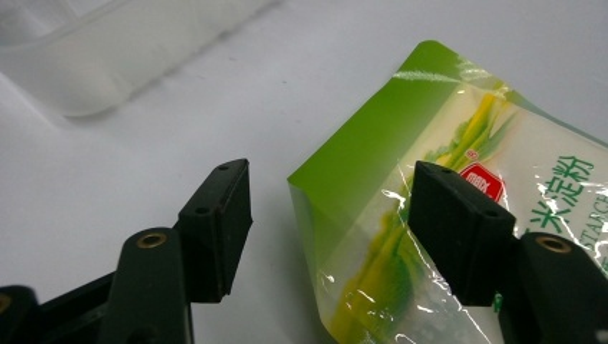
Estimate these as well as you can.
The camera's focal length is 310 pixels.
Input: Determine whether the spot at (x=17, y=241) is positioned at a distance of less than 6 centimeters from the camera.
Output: no
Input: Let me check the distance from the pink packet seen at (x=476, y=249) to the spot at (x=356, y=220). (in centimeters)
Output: not found
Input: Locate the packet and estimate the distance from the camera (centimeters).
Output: (x=452, y=123), 15.0 centimeters
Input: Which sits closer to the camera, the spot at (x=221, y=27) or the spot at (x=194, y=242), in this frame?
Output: the spot at (x=194, y=242)
